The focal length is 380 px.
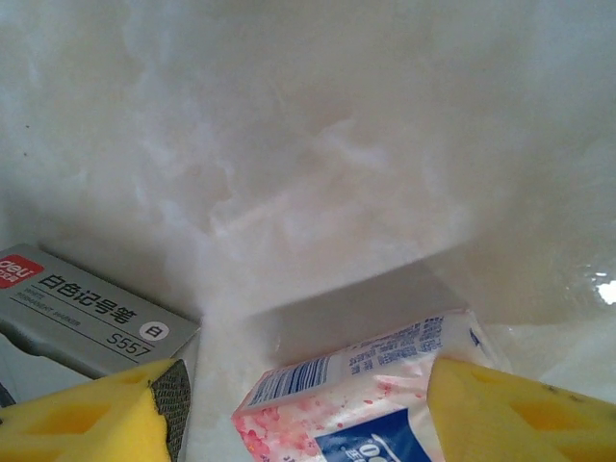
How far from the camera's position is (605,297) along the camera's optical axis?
0.09 metres

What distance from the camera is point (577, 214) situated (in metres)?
0.08

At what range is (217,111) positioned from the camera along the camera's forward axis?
0.10 meters

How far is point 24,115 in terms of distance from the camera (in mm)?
130

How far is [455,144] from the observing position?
3.44 inches

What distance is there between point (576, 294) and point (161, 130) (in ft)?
0.40

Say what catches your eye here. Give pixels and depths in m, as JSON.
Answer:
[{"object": "tissue pack", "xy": [355, 399], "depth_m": 0.097}]

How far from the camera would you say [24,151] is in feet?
0.45

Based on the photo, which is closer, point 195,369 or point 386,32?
point 386,32

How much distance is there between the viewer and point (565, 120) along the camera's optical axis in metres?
0.08

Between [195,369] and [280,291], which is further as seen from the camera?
[195,369]

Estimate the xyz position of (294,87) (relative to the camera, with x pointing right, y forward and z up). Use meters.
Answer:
(-0.004, 0.095, 0.037)

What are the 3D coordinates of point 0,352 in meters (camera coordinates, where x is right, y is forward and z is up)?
(-0.100, 0.121, -0.038)

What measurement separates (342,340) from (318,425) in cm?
2.8

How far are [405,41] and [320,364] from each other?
90 millimetres

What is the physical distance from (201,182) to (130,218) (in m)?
0.04

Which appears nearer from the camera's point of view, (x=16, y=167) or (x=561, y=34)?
(x=561, y=34)

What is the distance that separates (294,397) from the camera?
0.11 m
